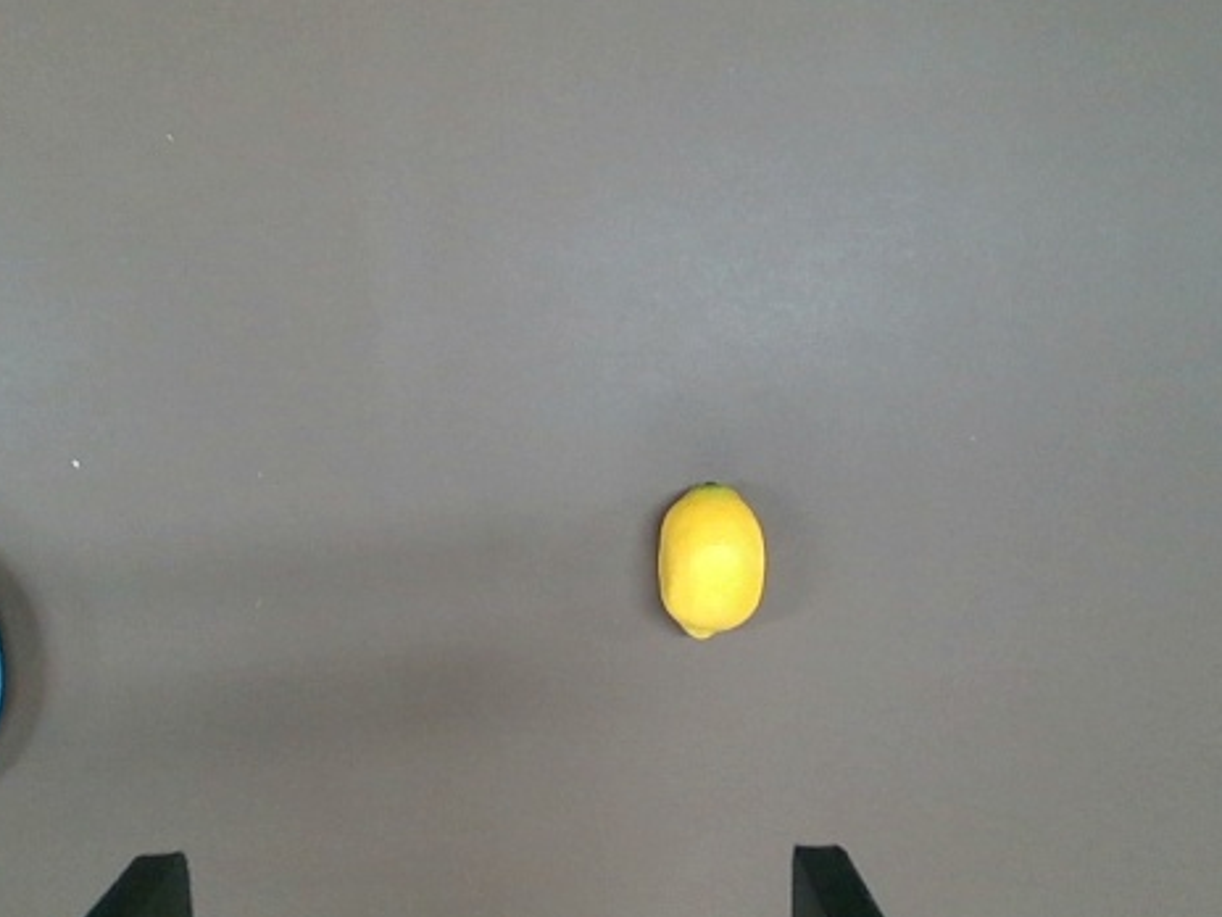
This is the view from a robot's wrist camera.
The real width of the lemon is roughly 6.0 cm.
The object referred to as the lemon is roughly 8.7 cm long.
